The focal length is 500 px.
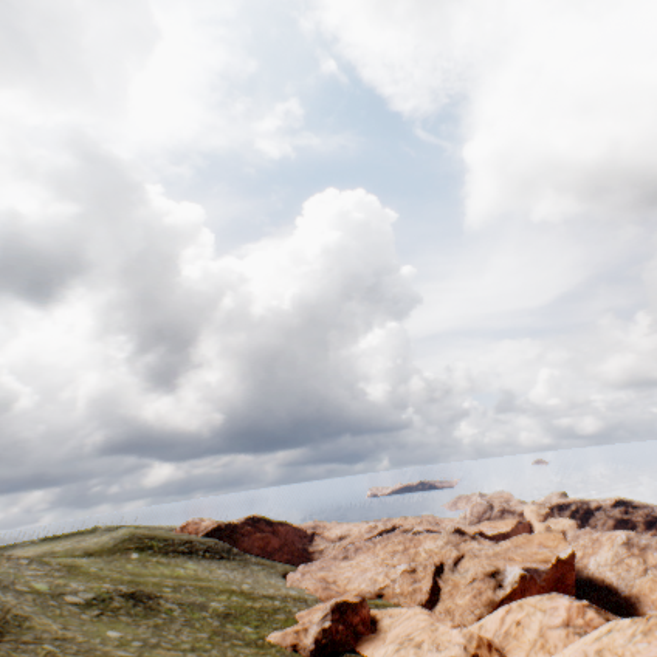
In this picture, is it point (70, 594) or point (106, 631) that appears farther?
point (70, 594)

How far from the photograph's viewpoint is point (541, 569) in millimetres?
58260

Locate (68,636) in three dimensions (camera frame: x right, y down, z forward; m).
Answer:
(-13.57, 16.54, 30.42)

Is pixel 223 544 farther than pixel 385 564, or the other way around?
pixel 223 544

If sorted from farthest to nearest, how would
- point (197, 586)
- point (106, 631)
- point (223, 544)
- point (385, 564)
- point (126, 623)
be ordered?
1. point (223, 544)
2. point (385, 564)
3. point (197, 586)
4. point (126, 623)
5. point (106, 631)

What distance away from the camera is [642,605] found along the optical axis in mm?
63570

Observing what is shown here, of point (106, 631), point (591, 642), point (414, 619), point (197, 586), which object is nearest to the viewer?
point (591, 642)

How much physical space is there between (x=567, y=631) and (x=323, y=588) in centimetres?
3009

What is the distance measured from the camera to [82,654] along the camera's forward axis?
2860cm

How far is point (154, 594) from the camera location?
42.8 meters

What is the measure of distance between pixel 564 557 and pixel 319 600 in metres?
31.9

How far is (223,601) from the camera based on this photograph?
4806 cm

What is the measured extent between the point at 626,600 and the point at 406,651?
4682 centimetres

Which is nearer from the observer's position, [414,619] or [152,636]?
[152,636]

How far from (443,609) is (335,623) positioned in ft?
63.5

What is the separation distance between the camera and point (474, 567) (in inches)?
2423

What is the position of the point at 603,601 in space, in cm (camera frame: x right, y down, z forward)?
(3827, 3764, 6769)

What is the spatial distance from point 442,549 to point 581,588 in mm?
22494

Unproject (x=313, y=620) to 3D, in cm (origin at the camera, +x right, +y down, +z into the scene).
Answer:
(-63, 2306, 4200)

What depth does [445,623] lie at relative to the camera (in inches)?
1537

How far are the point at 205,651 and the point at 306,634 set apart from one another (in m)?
8.85

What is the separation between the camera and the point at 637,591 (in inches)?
2591

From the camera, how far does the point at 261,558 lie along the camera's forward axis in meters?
78.4
